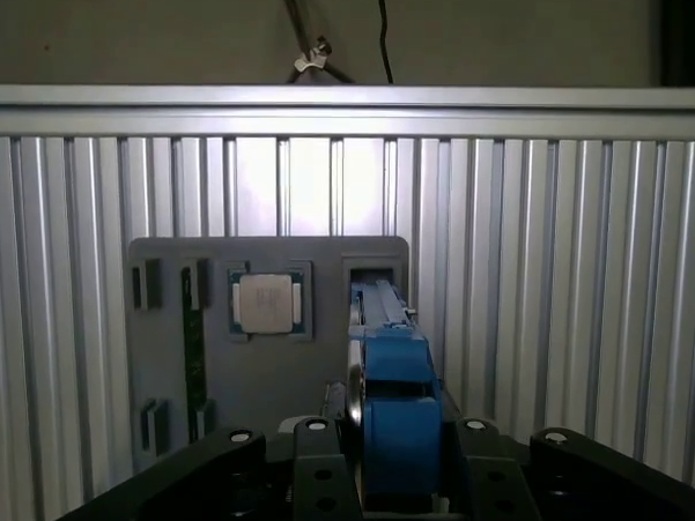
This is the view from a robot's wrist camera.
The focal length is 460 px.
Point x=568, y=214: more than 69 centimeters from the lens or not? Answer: Nope.
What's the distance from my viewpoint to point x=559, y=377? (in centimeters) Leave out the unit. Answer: 34.9
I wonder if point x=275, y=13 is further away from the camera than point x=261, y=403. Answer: Yep.
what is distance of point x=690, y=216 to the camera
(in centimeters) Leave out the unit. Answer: 33.7
